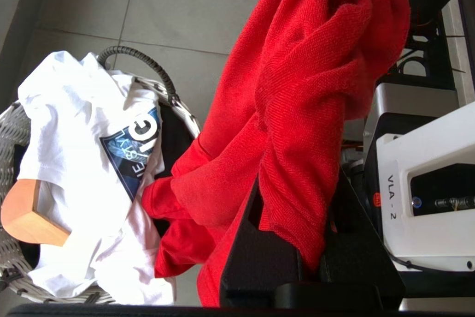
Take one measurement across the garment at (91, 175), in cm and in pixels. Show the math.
Physical size ~ 37.0 cm
Edges: (82, 60), (101, 286)
Apparent size = sqrt((101 - 82)**2 + (286 - 60)**2) = 227 px
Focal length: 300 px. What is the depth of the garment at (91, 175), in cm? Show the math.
Distance from the camera = focal length * physical size / apparent size = 300 * 37.0 / 227 = 48.9 cm
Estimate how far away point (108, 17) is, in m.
0.930
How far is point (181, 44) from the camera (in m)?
0.949
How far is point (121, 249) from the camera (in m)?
0.455
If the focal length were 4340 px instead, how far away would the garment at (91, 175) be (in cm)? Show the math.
Distance from the camera = focal length * physical size / apparent size = 4340 * 37.0 / 227 = 707.4 cm
